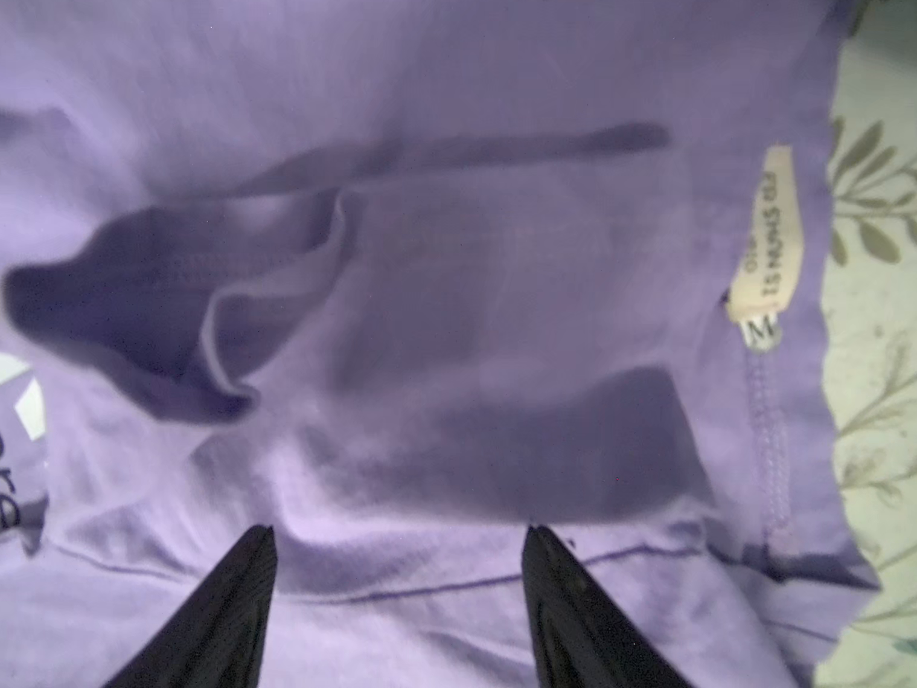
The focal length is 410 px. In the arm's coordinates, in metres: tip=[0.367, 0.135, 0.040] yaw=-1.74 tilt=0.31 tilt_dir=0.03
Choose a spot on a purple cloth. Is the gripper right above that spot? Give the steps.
Purple cloth: at (133, 115)
Going straight down, the gripper lands at: (401, 500)
Error right in the picture ≈ -0.067 m
Error up in the picture ≈ 0.096 m
Picture right, in the arm's axes = (cos(yaw), sin(yaw)) = (cos(-1.74), sin(-1.74)) = (-0.168, -0.986)
Picture up, in the arm's axes = (-sin(yaw), cos(yaw)) = (0.986, -0.168)
Move = error right × picture right + error up × picture up = -0.067 × (-0.168, -0.986) + 0.096 × (0.986, -0.168) = (0.106, 0.050) m
New position = tip + move = (0.367, 0.135) + (0.106, 0.050) = (0.473, 0.185) m
Length of the move = √(0.106² + 0.050²) = 0.117 m
Lined up (within 0.02 m)? 0.117 ≥ 0.02, so no
